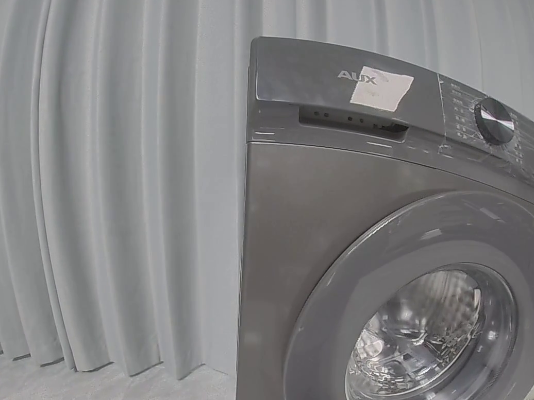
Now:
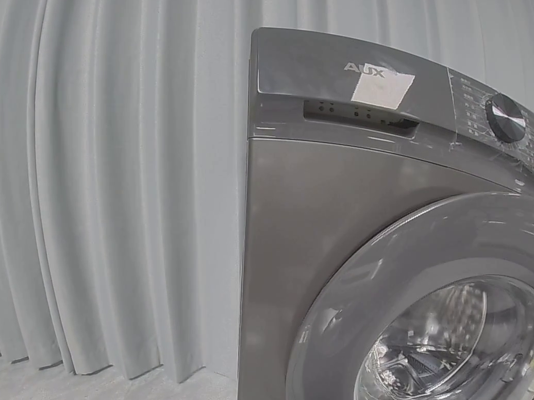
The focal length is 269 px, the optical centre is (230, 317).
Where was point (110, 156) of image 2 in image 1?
[112, 157]
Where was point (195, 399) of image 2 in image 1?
[195, 396]
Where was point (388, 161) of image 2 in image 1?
[380, 164]
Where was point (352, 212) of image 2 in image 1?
[345, 212]
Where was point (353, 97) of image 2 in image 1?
[349, 103]
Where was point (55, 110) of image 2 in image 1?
[58, 111]
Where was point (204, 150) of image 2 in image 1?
[205, 151]
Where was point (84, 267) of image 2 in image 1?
[86, 265]
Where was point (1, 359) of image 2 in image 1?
[3, 356]
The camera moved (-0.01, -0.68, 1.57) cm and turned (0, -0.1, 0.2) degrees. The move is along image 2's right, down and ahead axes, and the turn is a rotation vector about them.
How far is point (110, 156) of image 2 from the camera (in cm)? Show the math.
Same point in image 1: (112, 157)
Lens distortion: too large to triangulate
Depth by eye ≈ 66.7 cm
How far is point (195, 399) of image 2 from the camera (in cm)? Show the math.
Same point in image 1: (195, 396)
Lens distortion: small
With the camera's turn undone = (195, 396) rotated by (0, 0.1, -0.2) degrees = (196, 396)
Parallax in y = 396 - 399 = -3 px, too small to triangulate
Depth by eye ≈ 91.6 cm
